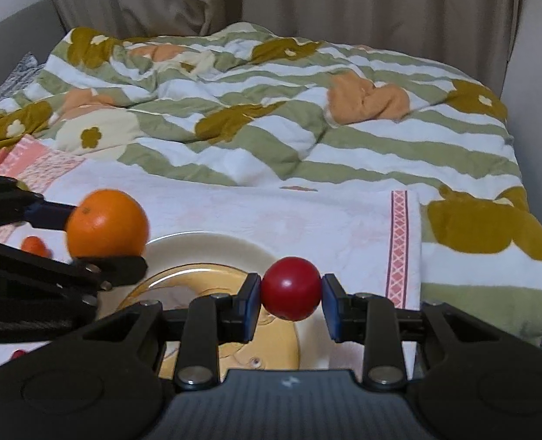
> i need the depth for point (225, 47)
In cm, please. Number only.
105.3
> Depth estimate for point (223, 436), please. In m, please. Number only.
0.043
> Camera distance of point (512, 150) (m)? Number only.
0.619
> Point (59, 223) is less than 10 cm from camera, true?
no
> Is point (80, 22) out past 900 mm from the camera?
yes
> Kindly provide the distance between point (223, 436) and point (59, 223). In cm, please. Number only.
20.2
